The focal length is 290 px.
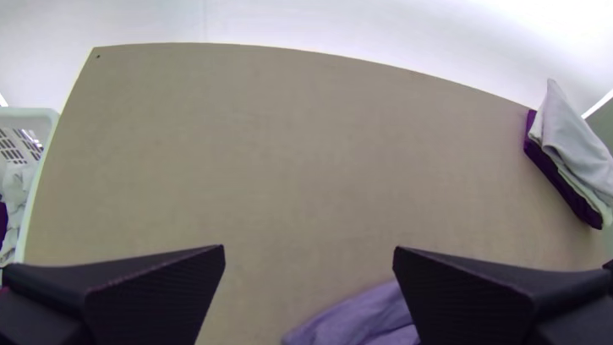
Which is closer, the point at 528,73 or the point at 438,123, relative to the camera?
the point at 438,123

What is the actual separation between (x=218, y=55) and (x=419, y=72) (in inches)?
14.33

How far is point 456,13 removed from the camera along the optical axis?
42.9 centimetres

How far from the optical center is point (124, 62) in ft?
1.248

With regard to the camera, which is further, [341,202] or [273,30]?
[273,30]

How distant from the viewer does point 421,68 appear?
0.554m

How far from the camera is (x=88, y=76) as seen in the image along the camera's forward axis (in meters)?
0.356

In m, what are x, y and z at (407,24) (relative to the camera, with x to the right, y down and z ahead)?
(0.185, -0.271, 0.463)

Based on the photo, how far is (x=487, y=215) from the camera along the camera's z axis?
1.316 ft

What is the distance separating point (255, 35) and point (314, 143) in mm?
244

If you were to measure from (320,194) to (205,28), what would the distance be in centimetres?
34.9

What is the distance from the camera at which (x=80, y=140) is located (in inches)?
12.32

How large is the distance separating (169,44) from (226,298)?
1.301 ft

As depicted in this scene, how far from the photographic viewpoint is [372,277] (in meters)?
0.324

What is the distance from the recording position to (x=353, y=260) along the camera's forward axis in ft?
1.081

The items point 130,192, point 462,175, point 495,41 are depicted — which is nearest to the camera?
point 130,192

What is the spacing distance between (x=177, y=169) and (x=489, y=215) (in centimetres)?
46.4

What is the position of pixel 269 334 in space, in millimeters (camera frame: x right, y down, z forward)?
(-40, 171, 274)

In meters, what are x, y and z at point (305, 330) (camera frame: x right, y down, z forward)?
(-0.001, 0.163, 0.271)

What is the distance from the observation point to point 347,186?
368 millimetres

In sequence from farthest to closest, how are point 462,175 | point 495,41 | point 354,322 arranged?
point 495,41 > point 462,175 > point 354,322

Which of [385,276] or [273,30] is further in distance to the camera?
[273,30]

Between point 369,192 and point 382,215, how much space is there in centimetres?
3.4
